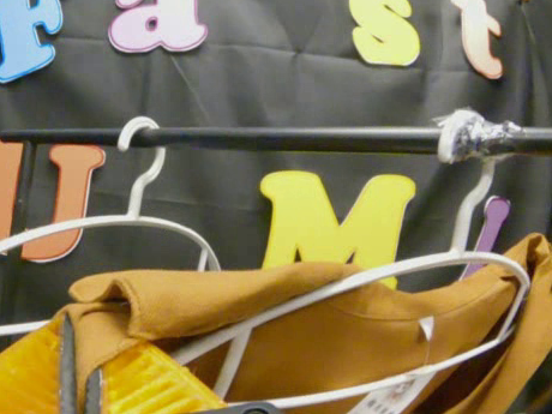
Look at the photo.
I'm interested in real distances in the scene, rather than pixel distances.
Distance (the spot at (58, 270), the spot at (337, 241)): 53 cm.
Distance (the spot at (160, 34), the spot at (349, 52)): 39 cm.
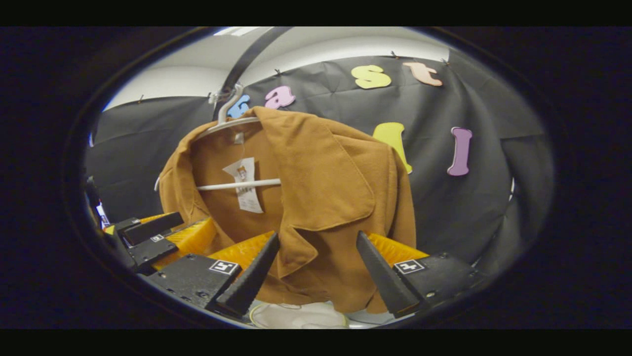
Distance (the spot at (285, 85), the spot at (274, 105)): 16 cm.
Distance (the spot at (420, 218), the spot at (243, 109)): 126 cm.
